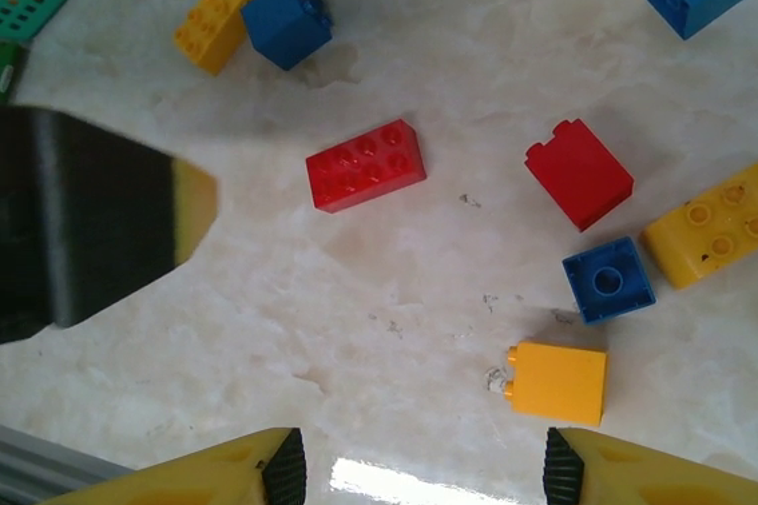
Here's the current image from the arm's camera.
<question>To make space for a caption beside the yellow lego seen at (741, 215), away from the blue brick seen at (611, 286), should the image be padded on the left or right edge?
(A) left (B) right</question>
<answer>B</answer>
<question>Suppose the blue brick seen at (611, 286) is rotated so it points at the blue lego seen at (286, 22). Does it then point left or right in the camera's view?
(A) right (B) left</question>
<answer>B</answer>
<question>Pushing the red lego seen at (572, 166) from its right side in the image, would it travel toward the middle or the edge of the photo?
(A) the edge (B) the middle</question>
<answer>B</answer>
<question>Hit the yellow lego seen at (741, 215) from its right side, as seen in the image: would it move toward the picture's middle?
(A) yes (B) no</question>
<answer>A</answer>
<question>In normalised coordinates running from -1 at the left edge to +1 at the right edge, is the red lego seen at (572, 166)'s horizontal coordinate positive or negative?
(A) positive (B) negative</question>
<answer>A</answer>
